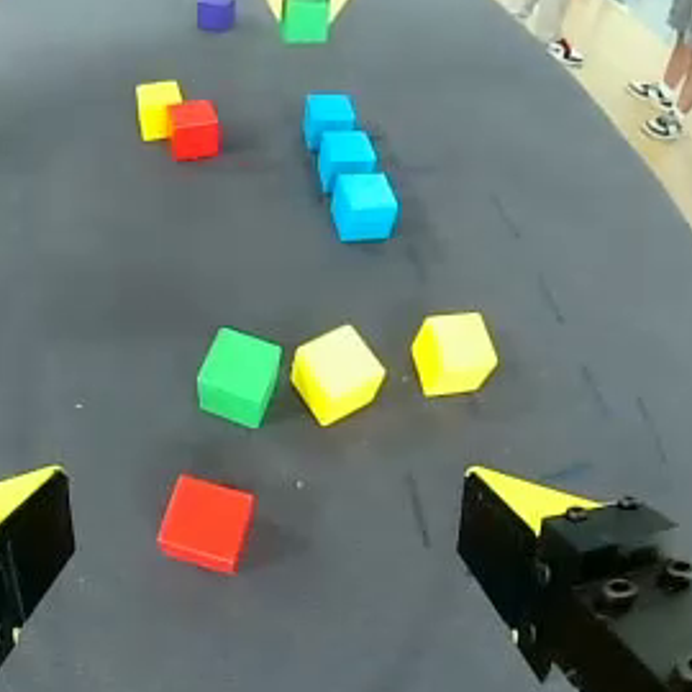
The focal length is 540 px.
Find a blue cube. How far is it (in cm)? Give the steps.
Pixel: (362, 201)
Endpoints: (331, 207), (398, 207)
Apparent span = 398 - 331 = 67 px
Real span ≈ 3.9 cm
Depth = focal length · real span / apparent span = 540 · 3.9 / 67 = 31.4 cm
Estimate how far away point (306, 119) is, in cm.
38.0
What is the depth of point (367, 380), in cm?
23.6
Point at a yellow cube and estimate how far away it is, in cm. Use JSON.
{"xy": [339, 375], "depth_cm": 23.6}
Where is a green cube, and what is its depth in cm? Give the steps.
Pixel: (237, 375)
Endpoints: (223, 416), (253, 336)
Apparent span = √((253 - 223)² + (416 - 336)²) = 85 px
Real span ≈ 3.9 cm
Depth = focal length · real span / apparent span = 540 · 3.9 / 85 = 24.8 cm
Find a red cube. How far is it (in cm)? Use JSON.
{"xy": [208, 516], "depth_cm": 19.2}
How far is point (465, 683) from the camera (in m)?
0.177
